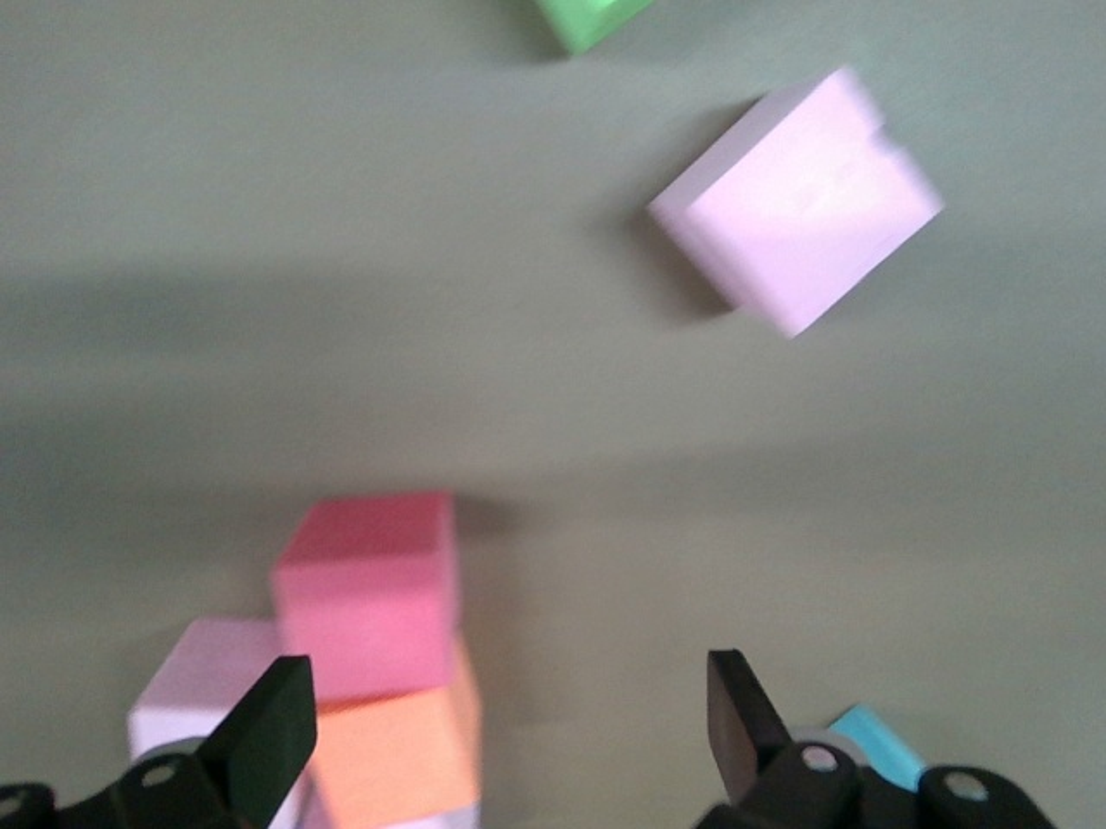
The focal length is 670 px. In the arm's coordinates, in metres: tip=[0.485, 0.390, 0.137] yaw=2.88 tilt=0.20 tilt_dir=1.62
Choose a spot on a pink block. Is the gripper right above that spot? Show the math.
Pink block: at (367, 570)
Going straight down, the gripper lands at: (509, 457)
Offset right in the picture ≈ -0.052 m
Offset up in the picture ≈ -0.019 m
Picture right, in the arm's axes = (cos(yaw), sin(yaw)) = (cos(2.88), sin(2.88)) = (-0.966, 0.259)
Picture up, in the arm's axes = (-sin(yaw), cos(yaw)) = (-0.259, -0.966)
Move = offset right × picture right + offset up × picture up = -0.052 × (-0.966, 0.259) + (-0.019) × (-0.259, -0.966) = (0.055, 0.005) m
New position = tip + move = (0.485, 0.390) + (0.055, 0.005) = (0.540, 0.395) m
Length of the move = √(0.055² + 0.005²) = 0.055 m
Lined up (within 0.02 m)? 0.055 ≥ 0.02, so no
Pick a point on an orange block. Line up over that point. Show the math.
Orange block: at (398, 759)
Going straight down, the gripper lands at: (509, 457)
Offset right in the picture ≈ -0.048 m
Offset up in the picture ≈ -0.103 m
Picture right, in the arm's axes = (cos(yaw), sin(yaw)) = (cos(2.88), sin(2.88)) = (-0.966, 0.259)
Picture up, in the arm's axes = (-sin(yaw), cos(yaw)) = (-0.259, -0.966)
Move = offset right × picture right + offset up × picture up = -0.048 × (-0.966, 0.259) + (-0.103) × (-0.259, -0.966) = (0.073, 0.087) m
New position = tip + move = (0.485, 0.390) + (0.073, 0.087) = (0.558, 0.477) m
Length of the move = √(0.073² + 0.087²) = 0.114 m
Lined up already (within 0.02 m)? 0.114 ≥ 0.02, so no
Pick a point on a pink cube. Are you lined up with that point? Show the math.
Pink cube: at (220, 655)
Going straight down, the gripper lands at: (509, 457)
Offset right in the picture ≈ -0.128 m
Offset up in the picture ≈ -0.079 m
Picture right, in the arm's axes = (cos(yaw), sin(yaw)) = (cos(2.88), sin(2.88)) = (-0.966, 0.259)
Picture up, in the arm's axes = (-sin(yaw), cos(yaw)) = (-0.259, -0.966)
Move = offset right × picture right + offset up × picture up = -0.128 × (-0.966, 0.259) + (-0.079) × (-0.259, -0.966) = (0.144, 0.043) m
New position = tip + move = (0.485, 0.390) + (0.144, 0.043) = (0.629, 0.433) m
Length of the move = √(0.144² + 0.043²) = 0.150 m
Lined up (within 0.02 m)? 0.150 ≥ 0.02, so no
